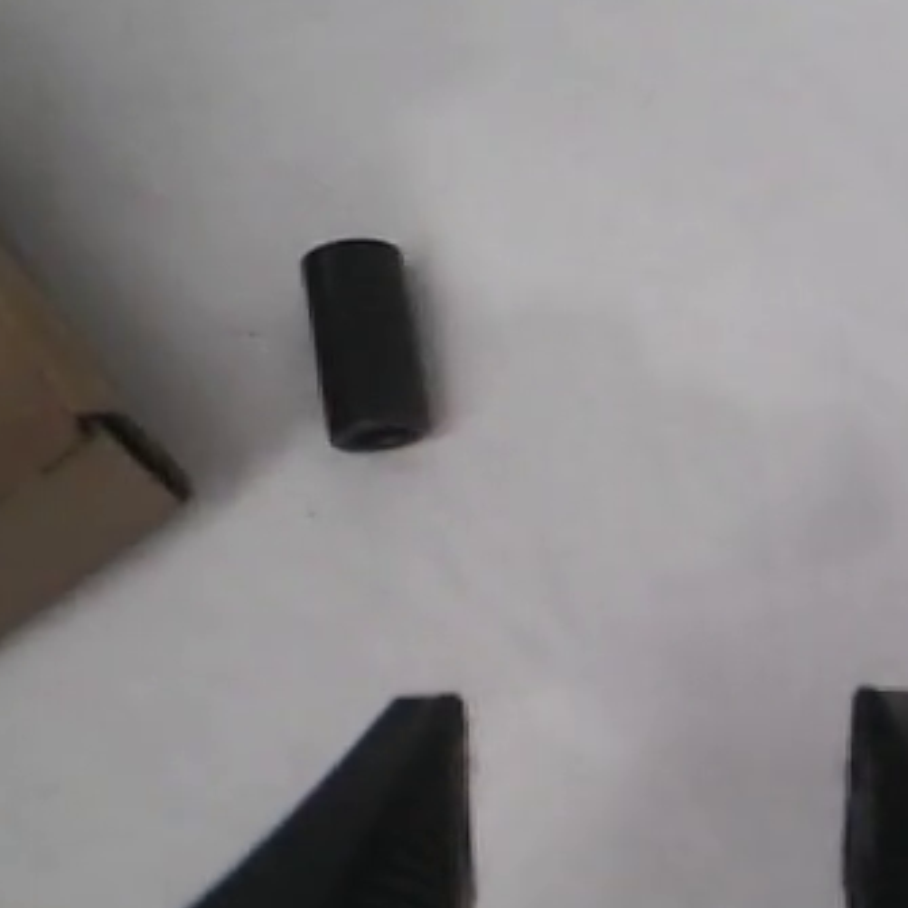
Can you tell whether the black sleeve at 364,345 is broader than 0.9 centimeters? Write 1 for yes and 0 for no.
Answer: 1
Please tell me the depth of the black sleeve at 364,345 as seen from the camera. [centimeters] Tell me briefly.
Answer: Measured from the camera, the black sleeve at 364,345 is 24.9 centimeters away.
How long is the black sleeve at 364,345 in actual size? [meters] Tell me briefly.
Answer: The length of the black sleeve at 364,345 is about 0.040 meters.
